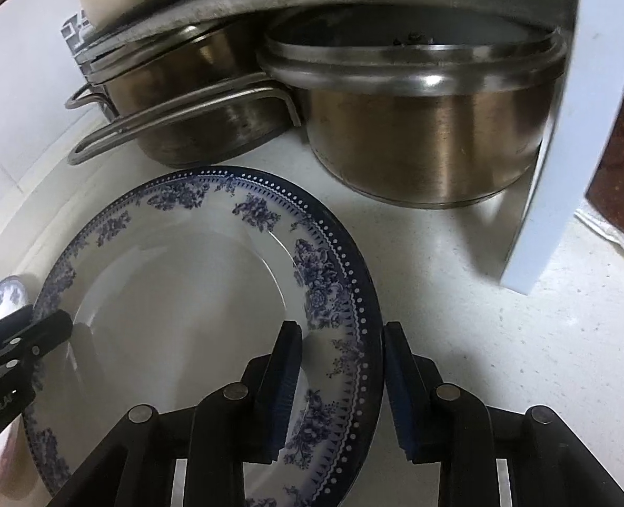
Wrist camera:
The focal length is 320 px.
Prompt: distance camera the spot at pixel 256,254
In cm, please. Format: JSON
Response: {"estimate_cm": 15.5}

Prompt: Tell me the distance from the viewpoint to the spot at pixel 454,345. In cm, please. Format: JSON
Response: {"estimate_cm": 11.9}

Prompt: Let me know whether the spot at pixel 494,339 is farther from the camera than 7 centimetres. Format: JSON
Response: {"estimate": true}

Prompt: How far is the spot at pixel 331,97 from me, looking through this camera? In cm, please. Format: JSON
Response: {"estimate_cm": 12.1}

Prompt: Check whether the distance from the camera to the spot at pixel 587,225 is below 6 centimetres. Format: JSON
Response: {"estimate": false}

Prompt: Please report the distance between the lens and the spot at pixel 244,195. In cm, please. Format: JSON
Response: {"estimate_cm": 15.9}

Prompt: At what distance from the camera does the spot at pixel 473,431 appear? In cm, please. Format: JSON
Response: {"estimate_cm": 5.8}

